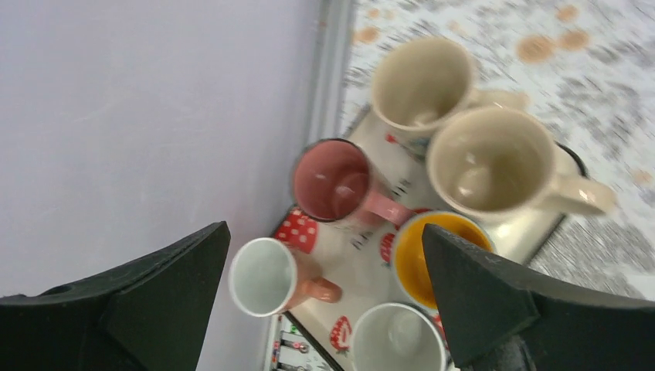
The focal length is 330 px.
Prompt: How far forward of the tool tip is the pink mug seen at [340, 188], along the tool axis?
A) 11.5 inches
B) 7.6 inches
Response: B)

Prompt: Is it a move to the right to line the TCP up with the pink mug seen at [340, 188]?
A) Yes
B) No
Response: A)

